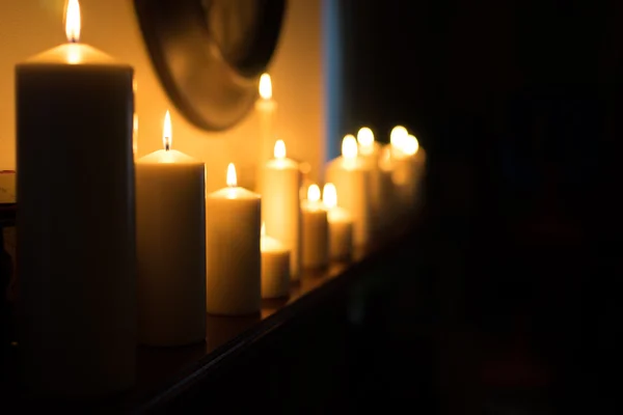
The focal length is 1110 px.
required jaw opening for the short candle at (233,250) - 0.06 m
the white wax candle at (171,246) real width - 0.07 m
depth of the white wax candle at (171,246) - 1.17 m
